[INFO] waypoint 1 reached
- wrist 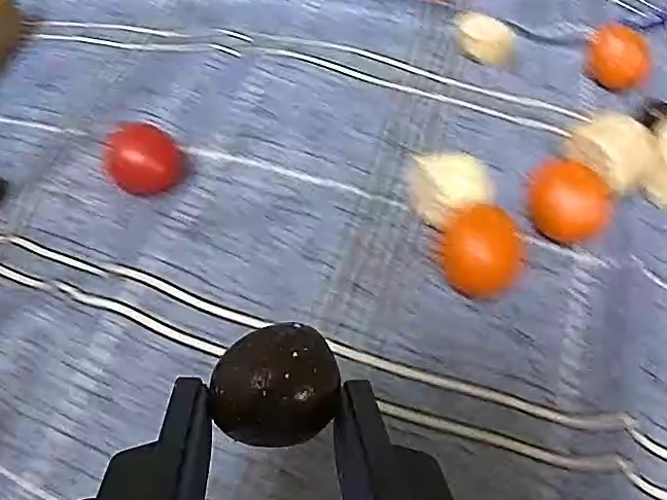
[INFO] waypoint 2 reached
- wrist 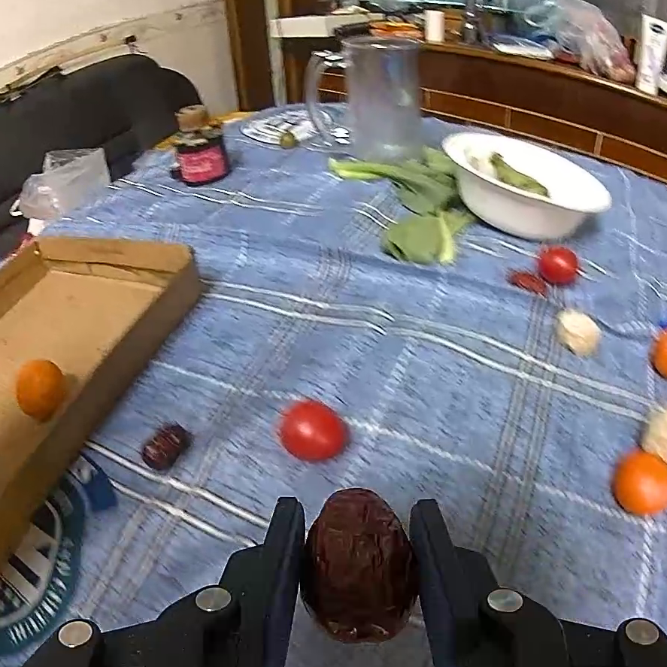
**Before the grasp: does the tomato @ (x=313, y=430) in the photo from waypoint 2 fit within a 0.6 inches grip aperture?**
No.

